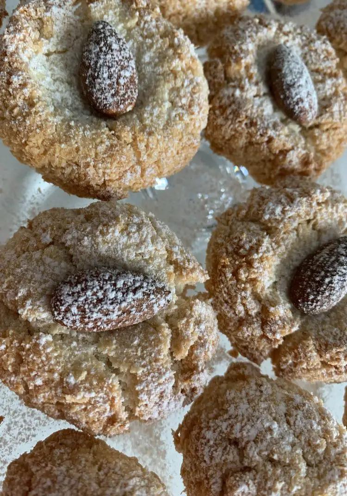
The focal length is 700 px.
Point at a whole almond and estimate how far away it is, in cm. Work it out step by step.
Location: (108, 299)
Edge pixels: (51, 304), (171, 294)
Size in the image = sqrt((171 - 51)^2 + (304 - 294)^2) = 120 px
Real size: about 2.4 cm
Depth = focal length * real size / size in the image = 700 * 2.4 / 120 = 14.0 cm
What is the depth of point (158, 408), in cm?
14.6
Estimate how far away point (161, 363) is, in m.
0.144
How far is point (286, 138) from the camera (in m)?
0.169
